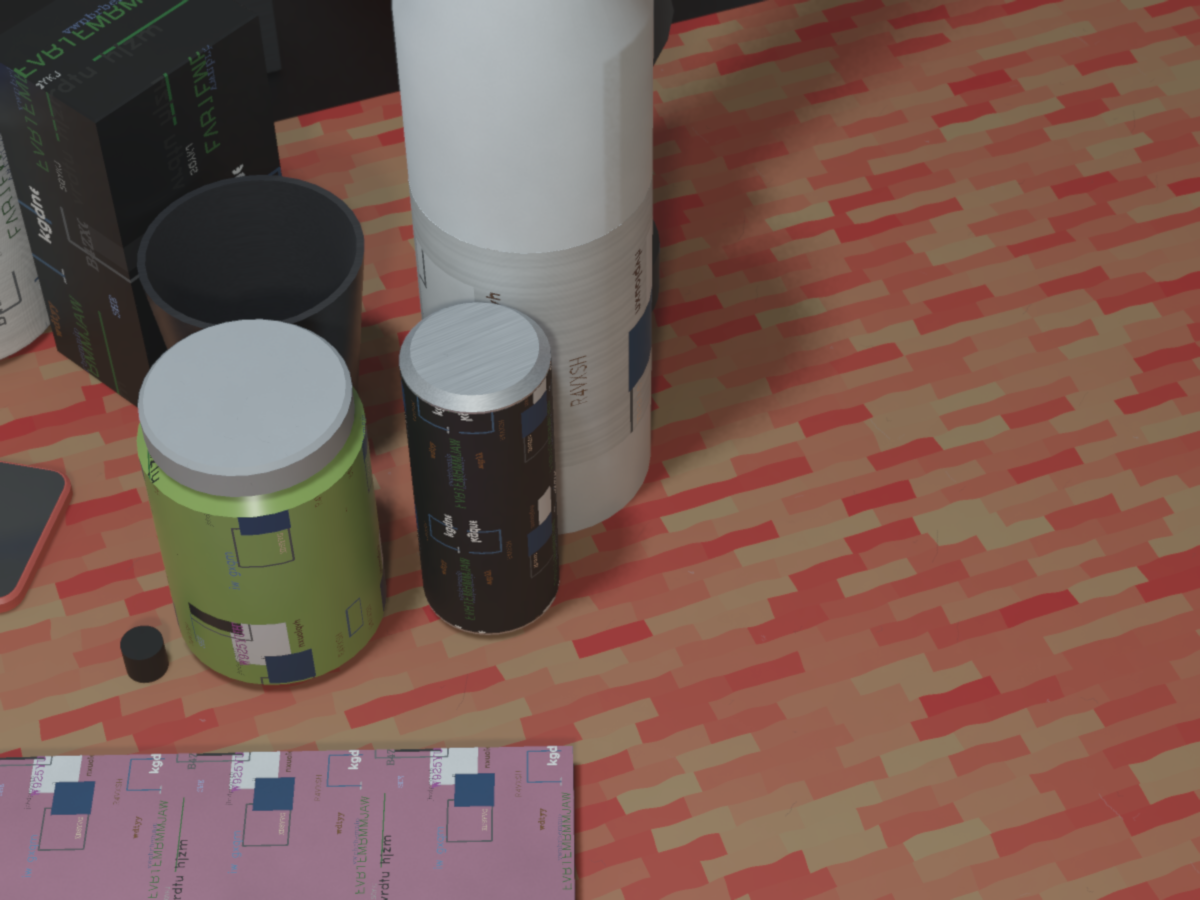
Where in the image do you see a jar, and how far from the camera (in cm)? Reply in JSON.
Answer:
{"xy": [263, 500], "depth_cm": 82.4}

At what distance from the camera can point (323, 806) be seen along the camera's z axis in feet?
2.798

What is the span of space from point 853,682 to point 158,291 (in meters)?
0.304

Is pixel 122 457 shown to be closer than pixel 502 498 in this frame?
No

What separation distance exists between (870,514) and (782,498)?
3.6cm

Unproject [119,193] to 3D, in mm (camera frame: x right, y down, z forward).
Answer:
(-180, -96, 898)

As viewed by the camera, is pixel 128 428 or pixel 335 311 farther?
pixel 128 428

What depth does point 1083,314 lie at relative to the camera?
1029 millimetres

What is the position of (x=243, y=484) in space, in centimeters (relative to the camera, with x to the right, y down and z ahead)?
(-12.1, 1.2, 81.6)

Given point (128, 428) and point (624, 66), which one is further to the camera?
point (128, 428)

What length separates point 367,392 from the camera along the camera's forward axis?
3.291ft

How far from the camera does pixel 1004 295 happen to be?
103.7 cm

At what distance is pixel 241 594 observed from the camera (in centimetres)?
85.6

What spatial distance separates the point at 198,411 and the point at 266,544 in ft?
0.170

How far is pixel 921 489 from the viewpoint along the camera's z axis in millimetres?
964

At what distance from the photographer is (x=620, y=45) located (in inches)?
30.93

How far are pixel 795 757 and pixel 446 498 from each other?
6.31 inches

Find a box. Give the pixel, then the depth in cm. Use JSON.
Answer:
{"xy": [124, 152], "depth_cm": 88.9}

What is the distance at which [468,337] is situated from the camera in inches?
32.95
